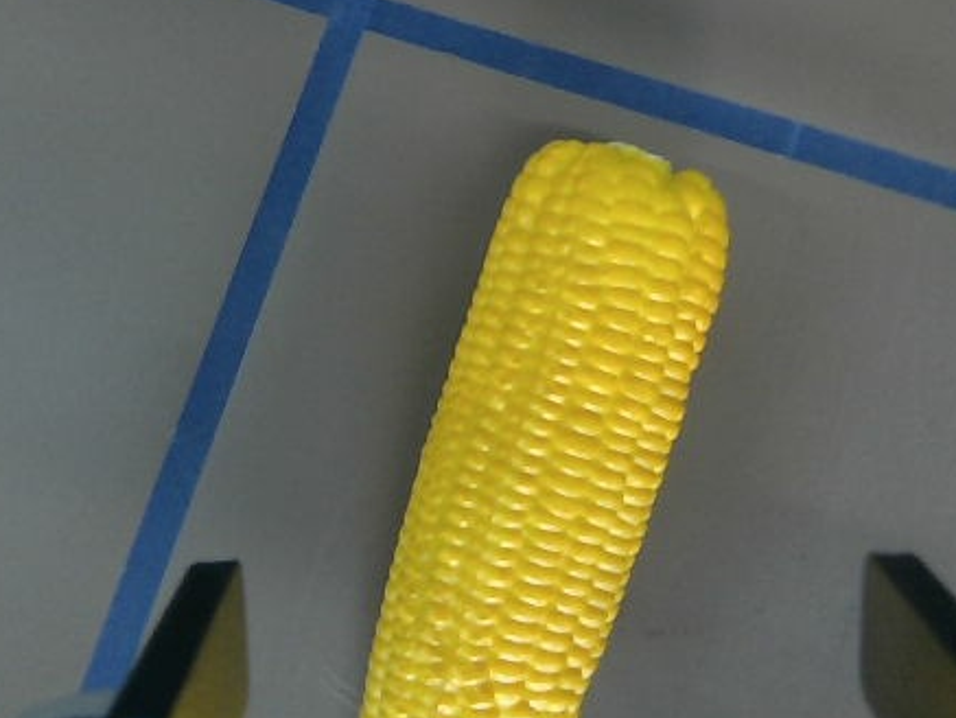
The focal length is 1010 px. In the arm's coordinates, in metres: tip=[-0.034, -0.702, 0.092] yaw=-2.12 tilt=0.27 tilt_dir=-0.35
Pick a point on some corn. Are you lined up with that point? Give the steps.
Corn: pixel (558, 417)
Spot straight below the gripper: (540, 544)
Offset right in the picture: about 0.004 m
Offset up in the picture: about 0.024 m
Picture right, in the arm's axes = (cos(yaw), sin(yaw)) = (cos(-2.12), sin(-2.12)) = (-0.522, -0.853)
Picture up, in the arm's axes = (-sin(yaw), cos(yaw)) = (0.853, -0.522)
Move = offset right * picture right + offset up * picture up = 0.004 * (-0.522, -0.853) + 0.024 * (0.853, -0.522) = (0.018, -0.016) m
Goal = tip + move = (-0.034, -0.702) + (0.018, -0.016) = (-0.016, -0.718) m
Length of the move = sqrt(0.018^2 + (-0.016)^2) = 0.024 m
Lined up (within 0.02 m)? 0.024 >= 0.02, so no
